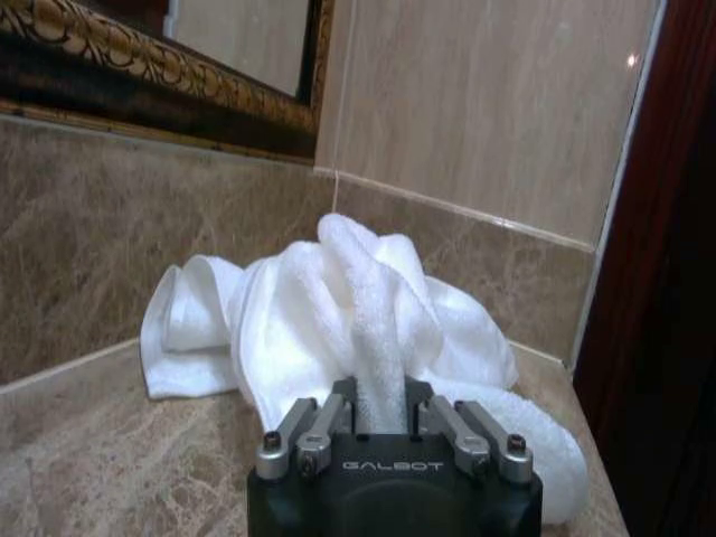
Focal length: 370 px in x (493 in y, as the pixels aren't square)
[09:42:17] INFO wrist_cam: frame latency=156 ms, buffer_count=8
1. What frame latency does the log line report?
156 ms
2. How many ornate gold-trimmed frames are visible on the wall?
One ornate gold-trimmed frame is visible on the wall.
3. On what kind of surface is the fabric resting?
The fabric is resting on a brownish-beige, marble-patterned counter.
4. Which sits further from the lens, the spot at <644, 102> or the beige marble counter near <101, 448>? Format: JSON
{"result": "spot at <644, 102>"}
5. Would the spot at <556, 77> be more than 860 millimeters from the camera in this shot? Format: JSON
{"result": false}
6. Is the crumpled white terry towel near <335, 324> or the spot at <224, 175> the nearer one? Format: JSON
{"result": "crumpled white terry towel near <335, 324>"}
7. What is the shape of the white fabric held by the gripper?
The white fabric is bunched into an irregular, crumpled heap.
